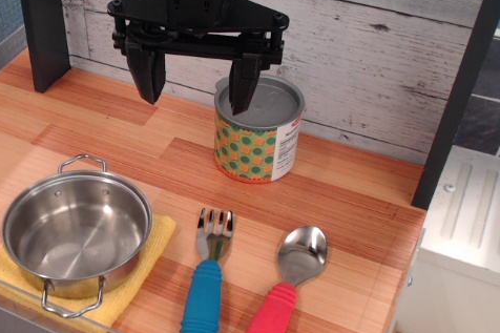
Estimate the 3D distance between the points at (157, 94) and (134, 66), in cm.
3.1
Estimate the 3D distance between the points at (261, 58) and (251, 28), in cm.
2.2
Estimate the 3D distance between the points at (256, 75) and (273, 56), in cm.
1.4
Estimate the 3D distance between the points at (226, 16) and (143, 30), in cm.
4.9
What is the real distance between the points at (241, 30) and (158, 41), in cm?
5.2
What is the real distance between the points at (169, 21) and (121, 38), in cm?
3.8
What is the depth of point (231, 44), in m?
0.371
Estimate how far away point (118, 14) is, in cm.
36.5
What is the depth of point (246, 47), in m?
0.363
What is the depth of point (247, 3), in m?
0.364
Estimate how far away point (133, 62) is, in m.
0.382
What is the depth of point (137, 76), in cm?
39.1
